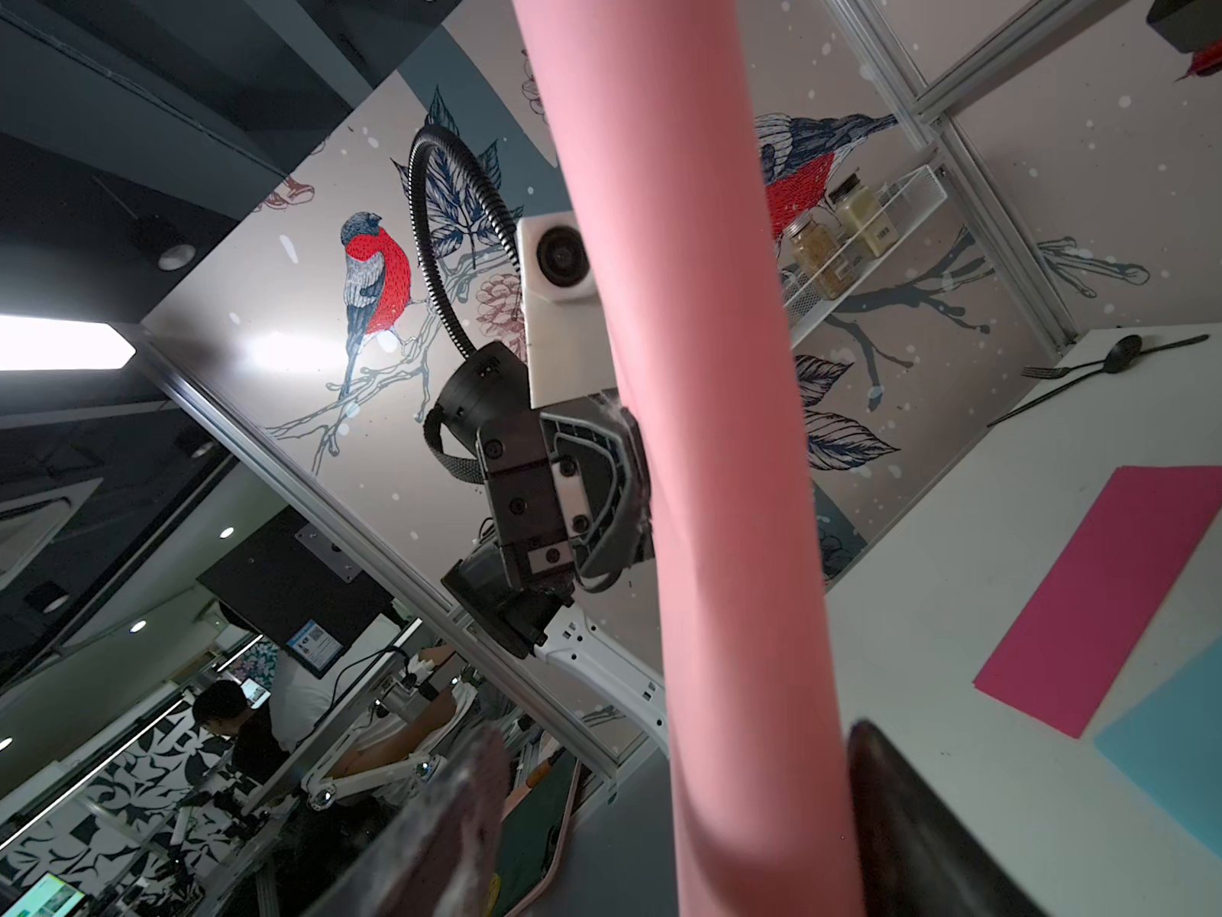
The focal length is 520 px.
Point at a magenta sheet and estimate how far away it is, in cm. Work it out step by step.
Pixel: (1055, 663)
Edges: (1025, 712), (1175, 467)
Apparent size = sqrt((1175 - 1025)**2 + (712 - 467)**2) = 287 px
Actual size ~ 29.6 cm
Distance = focal length * actual size / apparent size = 520 * 29.6 / 287 = 53.6 cm
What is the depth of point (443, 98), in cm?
71.6
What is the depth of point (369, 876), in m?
0.062
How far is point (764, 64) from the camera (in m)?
0.759
